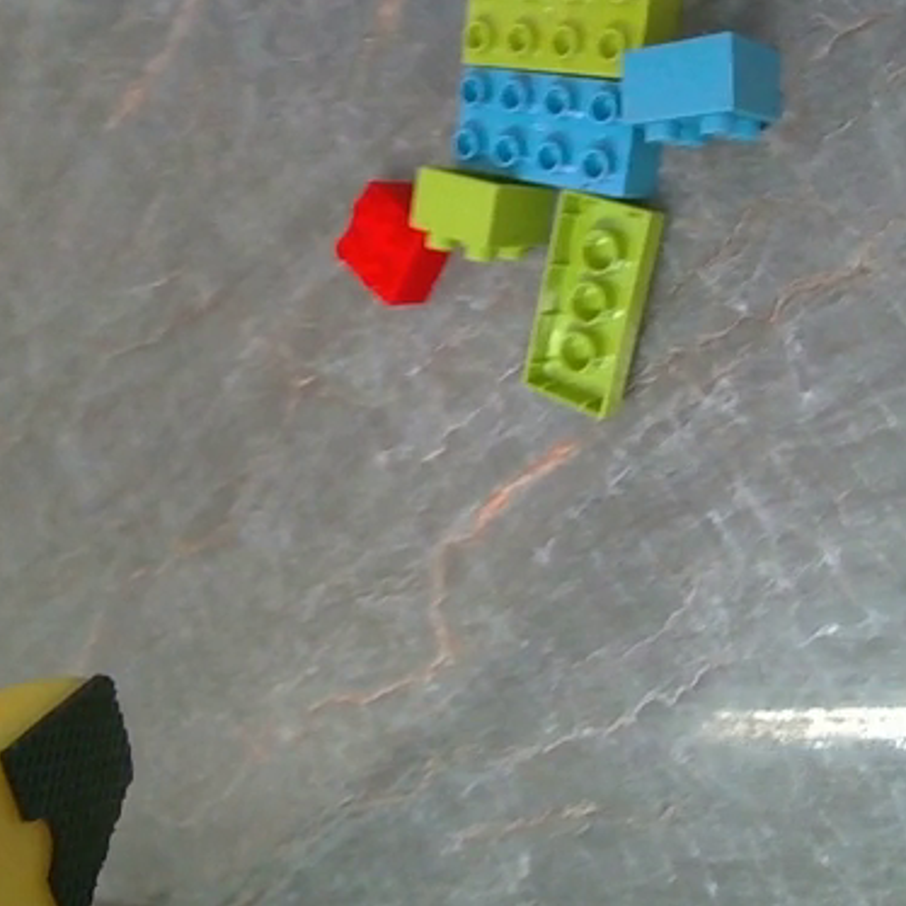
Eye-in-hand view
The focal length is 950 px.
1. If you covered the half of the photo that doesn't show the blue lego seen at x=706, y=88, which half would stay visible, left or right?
Right
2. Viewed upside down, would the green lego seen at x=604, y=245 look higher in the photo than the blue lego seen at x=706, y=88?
Yes
